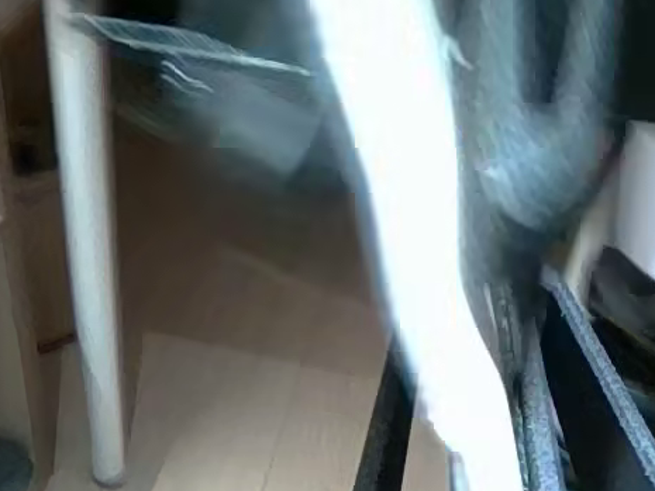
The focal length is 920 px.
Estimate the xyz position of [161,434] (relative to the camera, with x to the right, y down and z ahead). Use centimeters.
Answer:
(-21.9, 24.9, 121.2)

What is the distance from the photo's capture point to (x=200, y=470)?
117.6cm

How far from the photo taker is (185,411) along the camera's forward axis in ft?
4.094

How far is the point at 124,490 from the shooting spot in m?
1.135

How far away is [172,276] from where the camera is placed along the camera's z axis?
1.444 metres

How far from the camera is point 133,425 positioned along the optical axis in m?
1.212

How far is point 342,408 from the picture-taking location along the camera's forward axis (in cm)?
129.9

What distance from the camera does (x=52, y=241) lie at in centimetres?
119.0

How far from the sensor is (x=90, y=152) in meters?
0.833

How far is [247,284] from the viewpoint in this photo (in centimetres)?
146.2
